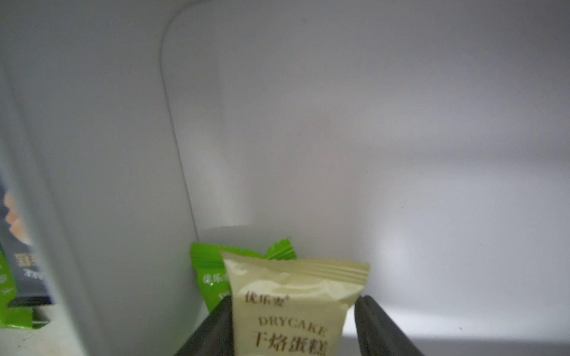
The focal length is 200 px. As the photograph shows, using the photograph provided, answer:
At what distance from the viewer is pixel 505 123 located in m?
0.073

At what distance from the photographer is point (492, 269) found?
3.33 inches

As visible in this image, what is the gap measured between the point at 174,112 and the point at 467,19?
111 mm

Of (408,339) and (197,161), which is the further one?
(197,161)

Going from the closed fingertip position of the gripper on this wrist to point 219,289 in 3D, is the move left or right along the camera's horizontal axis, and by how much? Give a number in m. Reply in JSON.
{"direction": "left", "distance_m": 0.030}

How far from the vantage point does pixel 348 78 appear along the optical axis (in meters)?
0.074

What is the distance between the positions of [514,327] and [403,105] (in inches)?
4.23

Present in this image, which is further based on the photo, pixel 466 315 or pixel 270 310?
pixel 466 315

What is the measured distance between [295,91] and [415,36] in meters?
0.045

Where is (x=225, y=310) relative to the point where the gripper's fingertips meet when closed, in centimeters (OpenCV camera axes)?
(-2.5, -0.3, -1.7)

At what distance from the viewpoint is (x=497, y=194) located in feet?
0.257

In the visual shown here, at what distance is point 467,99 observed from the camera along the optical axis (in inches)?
2.85

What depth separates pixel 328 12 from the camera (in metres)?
0.070

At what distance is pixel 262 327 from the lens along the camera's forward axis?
0.229 feet

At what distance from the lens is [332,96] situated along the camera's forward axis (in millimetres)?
76

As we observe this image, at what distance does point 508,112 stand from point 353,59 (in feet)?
0.194

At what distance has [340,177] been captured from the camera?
0.267 feet

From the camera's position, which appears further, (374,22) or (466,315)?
(466,315)

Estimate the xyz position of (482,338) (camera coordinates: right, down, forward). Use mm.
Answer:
(90, 68, 92)

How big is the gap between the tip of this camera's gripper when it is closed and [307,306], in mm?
31

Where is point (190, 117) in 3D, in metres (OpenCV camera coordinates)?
(-0.040, -0.025, 0.082)

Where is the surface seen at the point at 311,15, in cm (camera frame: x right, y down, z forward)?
(0.8, -5.6, 7.1)

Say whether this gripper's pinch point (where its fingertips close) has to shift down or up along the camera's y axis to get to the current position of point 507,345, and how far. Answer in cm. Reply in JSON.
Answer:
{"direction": "down", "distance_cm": 2.0}
